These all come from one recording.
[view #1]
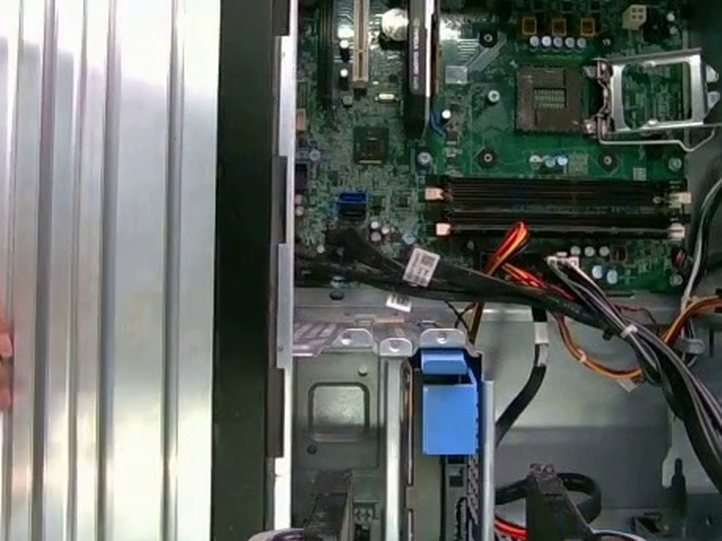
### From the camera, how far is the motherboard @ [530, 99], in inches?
14.7

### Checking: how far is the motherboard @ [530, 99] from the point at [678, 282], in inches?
5.7

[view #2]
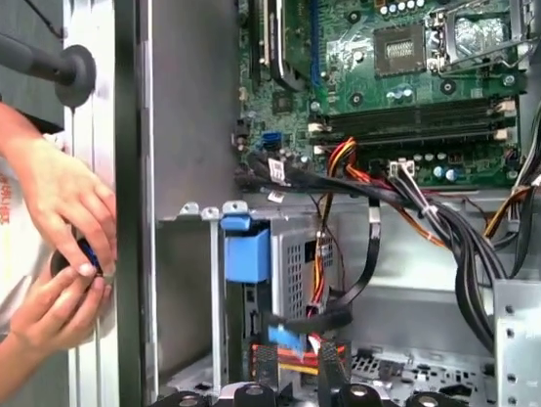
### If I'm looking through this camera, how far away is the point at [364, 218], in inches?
14.0

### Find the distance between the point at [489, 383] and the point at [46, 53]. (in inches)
22.7

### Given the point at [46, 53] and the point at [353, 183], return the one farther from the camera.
point at [46, 53]

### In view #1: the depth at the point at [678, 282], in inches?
14.6

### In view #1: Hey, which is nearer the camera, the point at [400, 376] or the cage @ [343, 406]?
point at [400, 376]

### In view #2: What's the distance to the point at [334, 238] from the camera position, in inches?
13.8

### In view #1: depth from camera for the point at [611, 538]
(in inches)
4.3

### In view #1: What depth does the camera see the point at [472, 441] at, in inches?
9.3

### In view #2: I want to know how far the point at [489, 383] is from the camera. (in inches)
11.2

